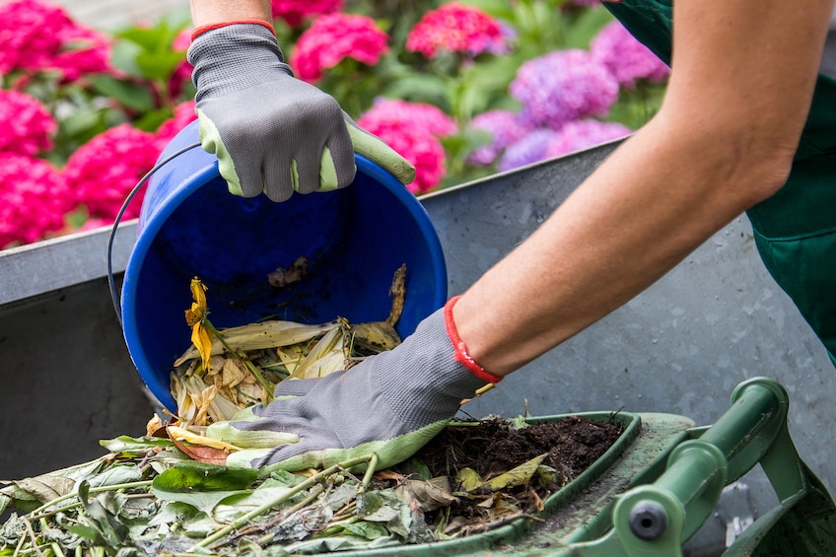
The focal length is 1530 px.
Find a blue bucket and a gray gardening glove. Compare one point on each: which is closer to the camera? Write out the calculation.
Blue bucket: at (265, 246), depth ~ 144.8 cm
Gray gardening glove: at (359, 407), depth ~ 117.6 cm
Comparison: 117.6 < 144.8
Closer to the camera: gray gardening glove
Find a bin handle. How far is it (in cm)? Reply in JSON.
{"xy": [699, 496], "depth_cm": 107.3}
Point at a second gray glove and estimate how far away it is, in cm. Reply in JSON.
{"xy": [274, 119], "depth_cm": 123.6}
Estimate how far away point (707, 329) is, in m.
1.501
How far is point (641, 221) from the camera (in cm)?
101.5
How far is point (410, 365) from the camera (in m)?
1.144
